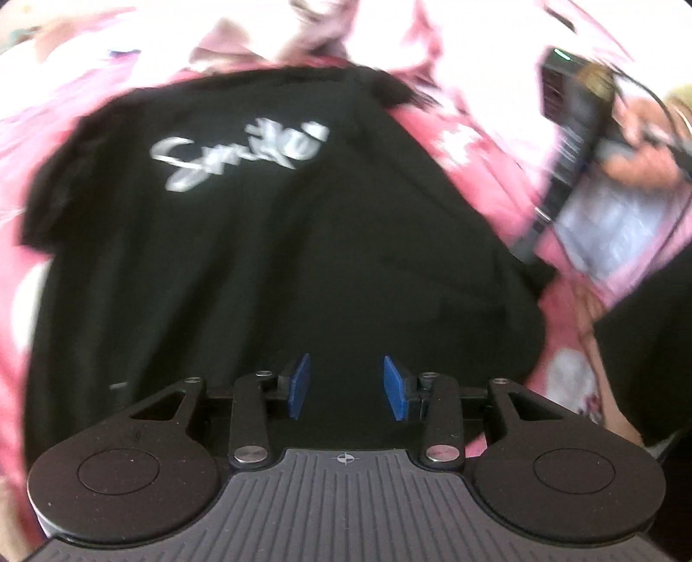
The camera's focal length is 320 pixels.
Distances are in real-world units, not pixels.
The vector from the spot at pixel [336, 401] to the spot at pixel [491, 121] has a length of 41 cm.
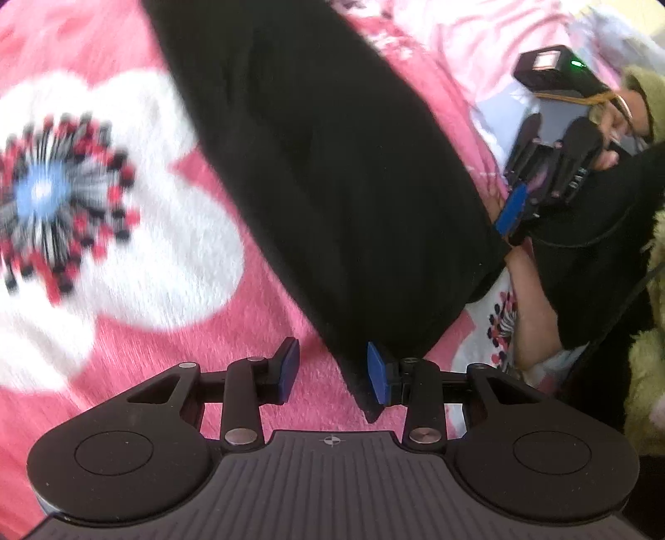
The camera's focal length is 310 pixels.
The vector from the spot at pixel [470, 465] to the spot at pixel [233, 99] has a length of 23 cm.
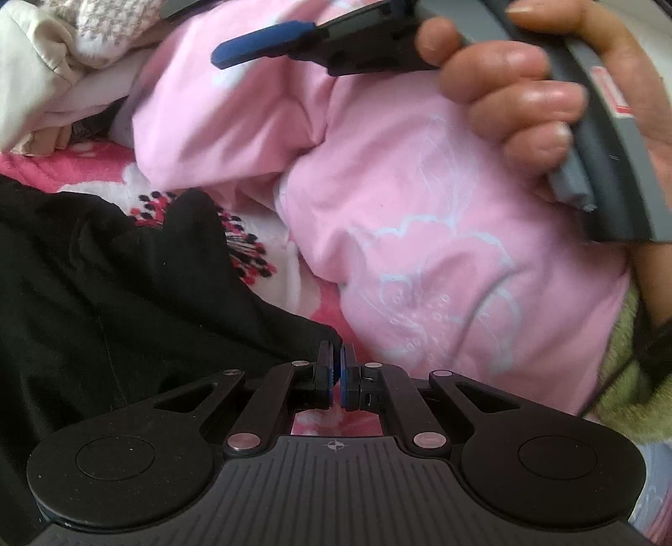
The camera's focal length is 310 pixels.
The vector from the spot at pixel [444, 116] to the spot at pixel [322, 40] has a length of 8 cm.
